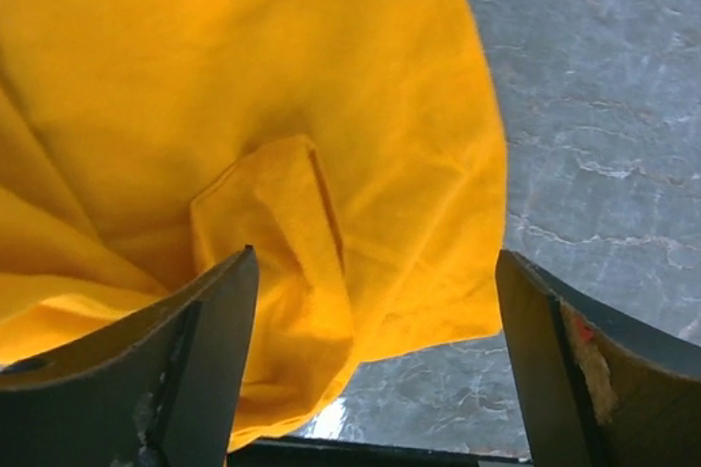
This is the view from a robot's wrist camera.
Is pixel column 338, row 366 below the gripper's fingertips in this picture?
Yes.
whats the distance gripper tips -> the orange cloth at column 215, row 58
It measures 9.4 centimetres.
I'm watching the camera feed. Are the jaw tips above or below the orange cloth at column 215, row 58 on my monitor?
In the image, the jaw tips are below the orange cloth at column 215, row 58.
